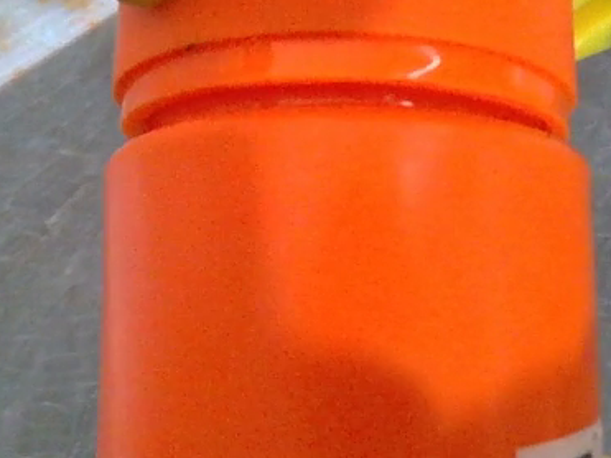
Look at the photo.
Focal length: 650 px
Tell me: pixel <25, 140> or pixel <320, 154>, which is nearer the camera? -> Pixel <320, 154>
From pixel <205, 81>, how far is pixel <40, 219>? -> 345 millimetres
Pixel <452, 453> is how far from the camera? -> 49 millimetres
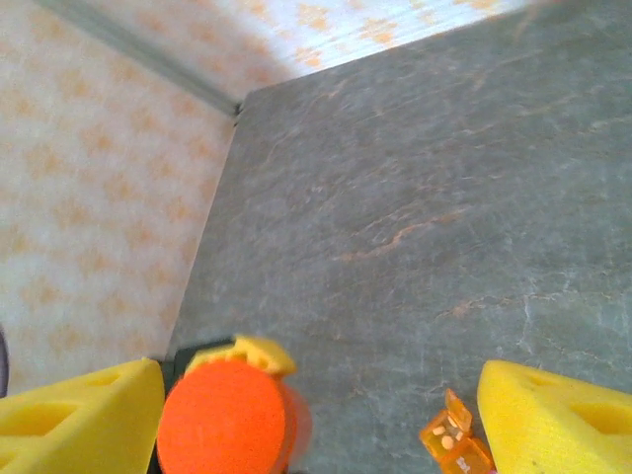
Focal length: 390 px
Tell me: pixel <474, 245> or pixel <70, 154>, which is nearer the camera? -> Pixel <474, 245>
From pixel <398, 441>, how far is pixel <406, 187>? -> 282 millimetres
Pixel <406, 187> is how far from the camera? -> 472 millimetres
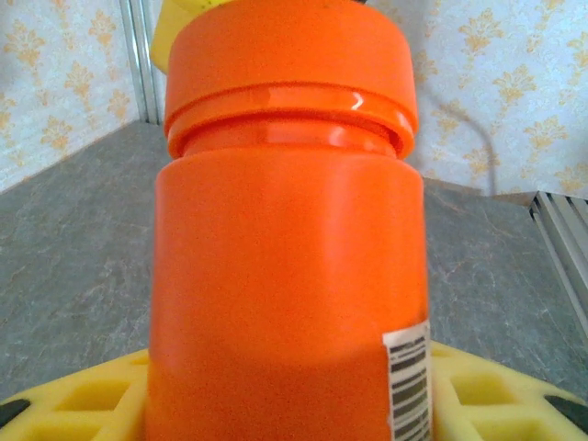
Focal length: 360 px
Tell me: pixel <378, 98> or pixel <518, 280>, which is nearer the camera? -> Pixel <378, 98>
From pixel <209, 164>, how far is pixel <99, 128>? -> 674 millimetres
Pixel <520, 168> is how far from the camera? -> 593 millimetres
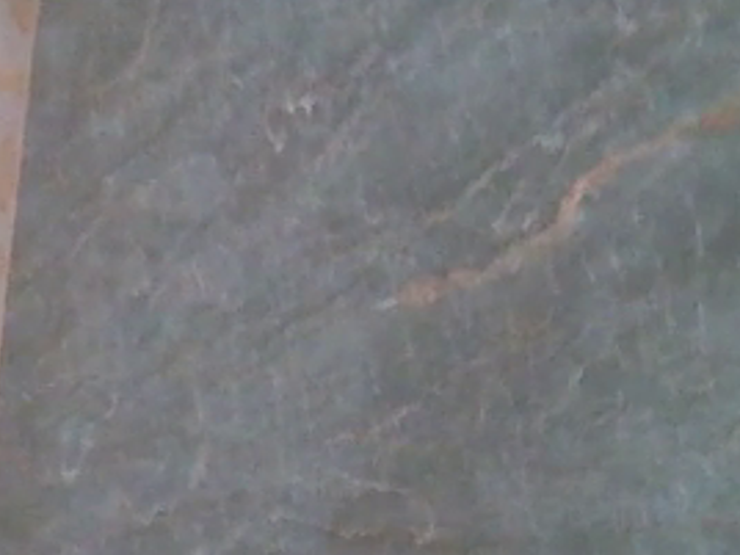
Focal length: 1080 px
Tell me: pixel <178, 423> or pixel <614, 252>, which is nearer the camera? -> Pixel <614, 252>
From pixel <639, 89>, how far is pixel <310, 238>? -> 170 millimetres
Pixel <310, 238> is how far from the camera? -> 523 millimetres
